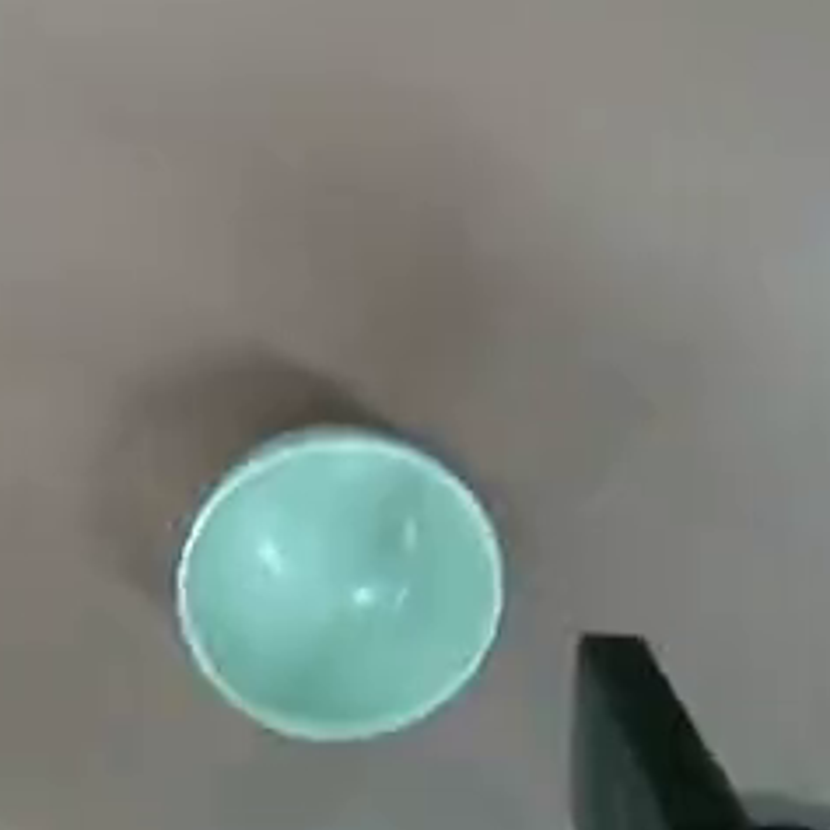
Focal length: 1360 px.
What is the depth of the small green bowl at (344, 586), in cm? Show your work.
Real size ≈ 12.3 cm
Opposite edges: (176, 584), (502, 584)
Apparent size = 502 - 176 = 326 px
Depth = focal length * real size / apparent size = 1360 * 12.3 / 326 = 51.3 cm
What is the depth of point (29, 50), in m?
0.514
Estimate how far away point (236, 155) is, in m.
0.523
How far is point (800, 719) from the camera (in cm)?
57.6
